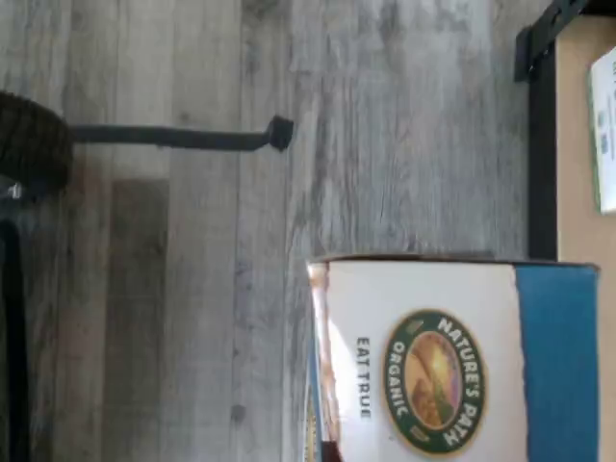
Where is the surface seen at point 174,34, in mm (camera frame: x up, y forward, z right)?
(206, 580, -140)

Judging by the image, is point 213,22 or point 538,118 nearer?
point 538,118

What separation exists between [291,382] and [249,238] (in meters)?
0.14

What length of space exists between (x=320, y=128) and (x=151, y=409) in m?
0.31

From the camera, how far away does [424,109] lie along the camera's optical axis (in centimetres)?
56.9

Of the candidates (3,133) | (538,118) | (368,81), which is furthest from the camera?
(368,81)

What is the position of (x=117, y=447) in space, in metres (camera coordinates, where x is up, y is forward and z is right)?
(-0.188, 0.536, -0.182)

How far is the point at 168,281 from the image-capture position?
0.55m

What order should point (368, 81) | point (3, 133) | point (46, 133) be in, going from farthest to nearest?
point (368, 81) > point (46, 133) > point (3, 133)

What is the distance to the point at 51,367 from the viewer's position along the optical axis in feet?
1.79

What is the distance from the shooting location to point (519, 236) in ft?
1.82

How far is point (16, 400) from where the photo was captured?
1.748 ft

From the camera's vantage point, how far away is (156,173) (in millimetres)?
563

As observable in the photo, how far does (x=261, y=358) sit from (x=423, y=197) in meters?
0.22

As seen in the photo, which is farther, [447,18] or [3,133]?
[447,18]

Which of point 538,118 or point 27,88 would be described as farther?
point 27,88

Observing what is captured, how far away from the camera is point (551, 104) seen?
0.50 metres

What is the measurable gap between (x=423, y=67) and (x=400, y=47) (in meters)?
0.03

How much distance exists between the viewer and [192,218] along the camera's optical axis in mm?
558

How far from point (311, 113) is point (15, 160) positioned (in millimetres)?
266

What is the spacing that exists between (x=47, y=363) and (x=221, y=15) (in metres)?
0.37

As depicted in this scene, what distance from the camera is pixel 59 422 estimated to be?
1.770 ft

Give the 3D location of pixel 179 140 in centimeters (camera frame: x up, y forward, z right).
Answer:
(9.9, 56.6, -13.3)
